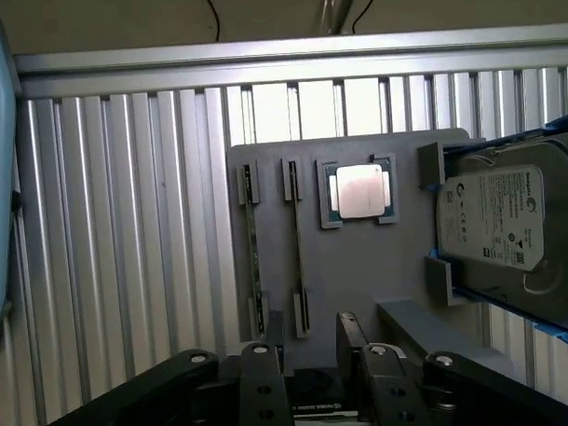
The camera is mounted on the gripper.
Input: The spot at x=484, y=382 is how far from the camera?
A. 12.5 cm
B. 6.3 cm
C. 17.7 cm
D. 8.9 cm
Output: D
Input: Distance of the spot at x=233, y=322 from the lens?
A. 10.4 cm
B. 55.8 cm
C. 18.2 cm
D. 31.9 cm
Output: D
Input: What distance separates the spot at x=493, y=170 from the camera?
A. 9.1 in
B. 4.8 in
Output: A
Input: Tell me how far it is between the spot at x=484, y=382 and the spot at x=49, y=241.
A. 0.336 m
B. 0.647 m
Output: A
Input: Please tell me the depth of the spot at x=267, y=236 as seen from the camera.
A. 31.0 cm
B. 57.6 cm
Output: A
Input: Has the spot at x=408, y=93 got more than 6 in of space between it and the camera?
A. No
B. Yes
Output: B
